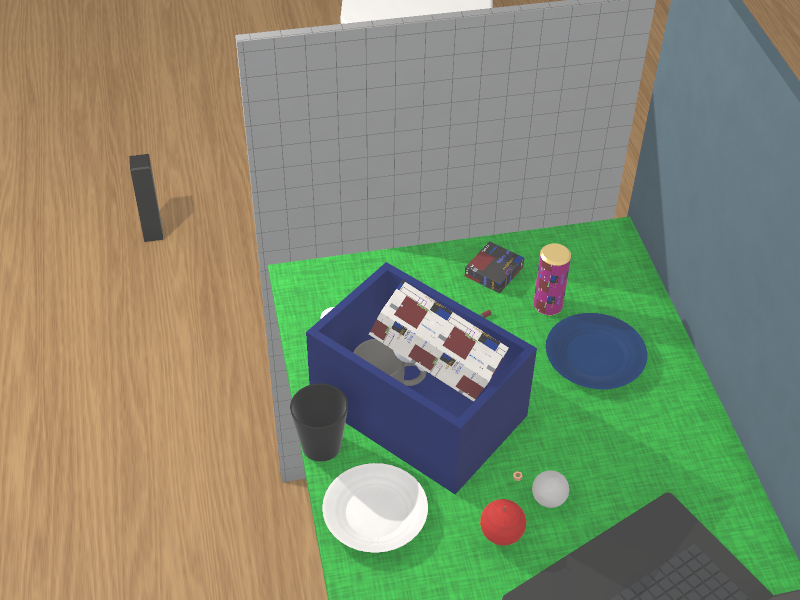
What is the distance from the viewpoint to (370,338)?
205.1cm

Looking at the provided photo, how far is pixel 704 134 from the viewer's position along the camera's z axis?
6.343ft

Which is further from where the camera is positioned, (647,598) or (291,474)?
(291,474)

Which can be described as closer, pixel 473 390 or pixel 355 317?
pixel 473 390

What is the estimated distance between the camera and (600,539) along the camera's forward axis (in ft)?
5.96

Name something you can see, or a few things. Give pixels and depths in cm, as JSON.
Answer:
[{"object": "plate", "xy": [375, 507], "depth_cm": 186.0}, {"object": "ball", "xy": [550, 489], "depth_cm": 183.1}]

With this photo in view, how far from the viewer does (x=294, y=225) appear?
2317 millimetres

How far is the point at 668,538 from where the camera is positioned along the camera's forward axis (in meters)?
1.82

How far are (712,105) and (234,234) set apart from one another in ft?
6.20

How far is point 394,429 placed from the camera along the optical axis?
6.186 feet

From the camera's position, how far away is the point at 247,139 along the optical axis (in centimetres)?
214.4

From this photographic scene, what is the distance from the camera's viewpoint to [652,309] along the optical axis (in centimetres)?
216.0

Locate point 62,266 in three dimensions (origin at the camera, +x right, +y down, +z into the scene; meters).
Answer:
(-0.954, -0.095, 3.408)

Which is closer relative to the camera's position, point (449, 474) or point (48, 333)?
point (449, 474)

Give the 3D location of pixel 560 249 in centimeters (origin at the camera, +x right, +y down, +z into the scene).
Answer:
(27.6, -8.7, 207.0)

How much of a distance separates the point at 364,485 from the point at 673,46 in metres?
0.89

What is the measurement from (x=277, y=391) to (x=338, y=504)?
0.83m

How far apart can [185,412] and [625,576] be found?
1.56 meters
